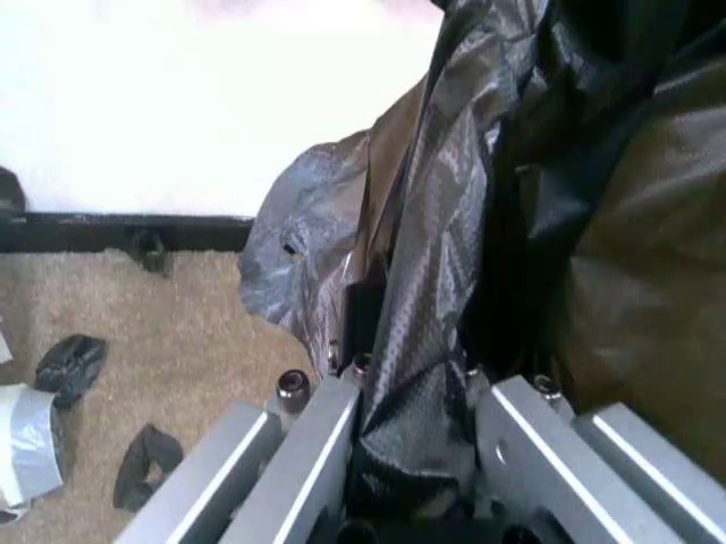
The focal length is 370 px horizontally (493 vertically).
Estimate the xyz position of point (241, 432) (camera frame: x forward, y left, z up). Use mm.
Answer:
(76, 24, -24)

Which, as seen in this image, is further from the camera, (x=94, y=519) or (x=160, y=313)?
(x=160, y=313)

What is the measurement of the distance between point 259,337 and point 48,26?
0.30m

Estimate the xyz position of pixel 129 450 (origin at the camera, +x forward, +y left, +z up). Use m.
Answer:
(0.396, 0.249, -0.143)

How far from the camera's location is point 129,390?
420mm

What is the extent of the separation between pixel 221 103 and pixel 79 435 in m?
0.31

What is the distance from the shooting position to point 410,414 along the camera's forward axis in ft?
0.28

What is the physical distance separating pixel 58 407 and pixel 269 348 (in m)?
0.23

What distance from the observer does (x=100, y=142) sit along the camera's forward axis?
0.37 meters

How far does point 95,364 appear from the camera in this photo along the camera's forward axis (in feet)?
1.38

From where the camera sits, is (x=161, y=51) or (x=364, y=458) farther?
(x=161, y=51)

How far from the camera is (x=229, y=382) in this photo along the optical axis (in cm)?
44.5

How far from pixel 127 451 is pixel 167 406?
0.05m

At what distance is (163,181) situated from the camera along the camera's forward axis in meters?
0.42

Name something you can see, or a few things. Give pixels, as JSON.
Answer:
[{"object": "bag", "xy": [422, 339]}]

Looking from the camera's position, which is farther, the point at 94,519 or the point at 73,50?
the point at 94,519

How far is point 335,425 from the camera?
0.255 ft

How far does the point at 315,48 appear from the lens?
0.33 meters
